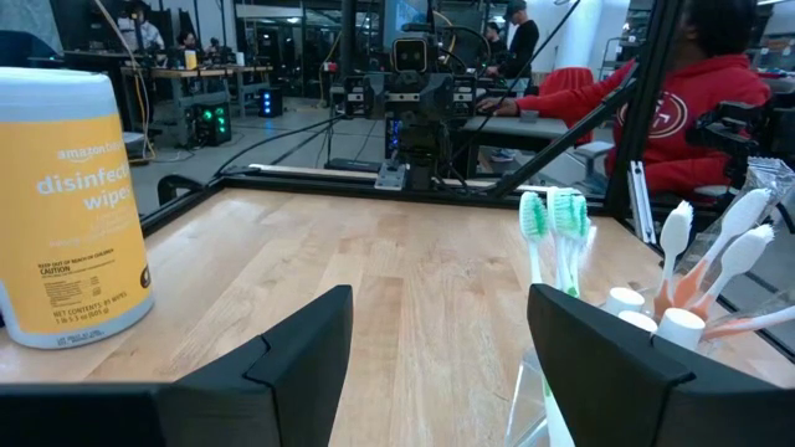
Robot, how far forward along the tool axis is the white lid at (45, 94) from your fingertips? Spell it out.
Nineteen centimetres.

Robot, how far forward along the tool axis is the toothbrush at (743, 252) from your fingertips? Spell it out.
Eleven centimetres.

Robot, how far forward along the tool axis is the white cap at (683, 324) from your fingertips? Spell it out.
Twelve centimetres.

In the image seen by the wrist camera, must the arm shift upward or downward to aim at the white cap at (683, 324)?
Down.

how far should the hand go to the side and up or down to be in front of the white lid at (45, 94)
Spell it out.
Left twenty-five centimetres / up five centimetres.

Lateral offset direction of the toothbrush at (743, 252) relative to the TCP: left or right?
Right.

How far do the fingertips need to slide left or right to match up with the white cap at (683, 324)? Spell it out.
Right seventeen centimetres.

